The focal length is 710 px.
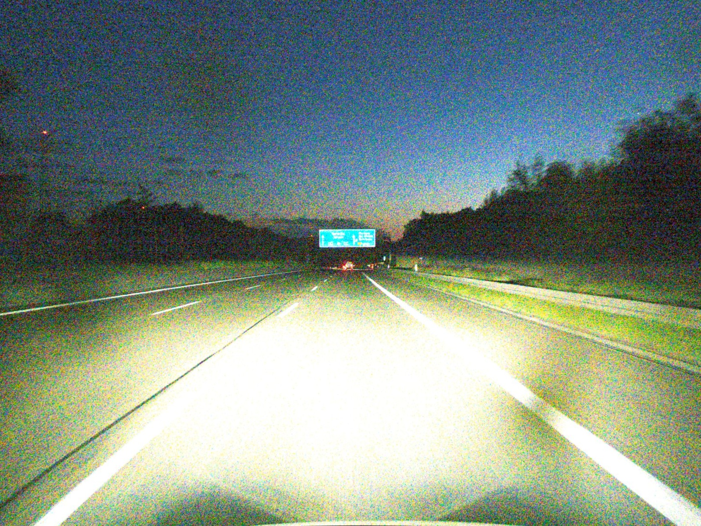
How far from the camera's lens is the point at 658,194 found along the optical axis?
19015 mm

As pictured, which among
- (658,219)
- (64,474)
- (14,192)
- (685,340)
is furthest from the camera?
(14,192)

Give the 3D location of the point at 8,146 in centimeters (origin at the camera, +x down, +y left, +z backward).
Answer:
(-372, 1150, -2388)

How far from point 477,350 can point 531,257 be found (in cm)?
2070

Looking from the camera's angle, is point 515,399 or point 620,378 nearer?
point 515,399

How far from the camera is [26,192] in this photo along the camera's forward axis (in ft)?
79.5

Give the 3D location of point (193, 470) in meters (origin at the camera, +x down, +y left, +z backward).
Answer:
(1.48, 1.17, -5.32)

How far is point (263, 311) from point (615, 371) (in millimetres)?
12640

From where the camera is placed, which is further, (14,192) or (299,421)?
(14,192)

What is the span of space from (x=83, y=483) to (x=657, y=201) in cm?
1787

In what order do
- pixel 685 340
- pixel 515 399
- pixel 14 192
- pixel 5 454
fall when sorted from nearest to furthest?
pixel 5 454
pixel 515 399
pixel 685 340
pixel 14 192

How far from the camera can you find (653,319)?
44.3 ft

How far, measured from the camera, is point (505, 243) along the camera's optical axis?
37.6 m

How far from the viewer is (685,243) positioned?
17.5m

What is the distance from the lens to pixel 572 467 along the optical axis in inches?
214

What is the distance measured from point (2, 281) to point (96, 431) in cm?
1683

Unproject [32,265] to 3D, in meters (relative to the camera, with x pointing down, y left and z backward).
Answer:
(0.08, 10.90, -24.38)

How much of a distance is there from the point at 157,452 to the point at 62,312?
15.3m

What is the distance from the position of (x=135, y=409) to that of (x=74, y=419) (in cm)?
63

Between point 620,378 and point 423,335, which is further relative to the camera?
point 423,335

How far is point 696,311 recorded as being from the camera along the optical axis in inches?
457

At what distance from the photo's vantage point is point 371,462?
5.51m

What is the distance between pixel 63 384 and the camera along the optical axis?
338 inches
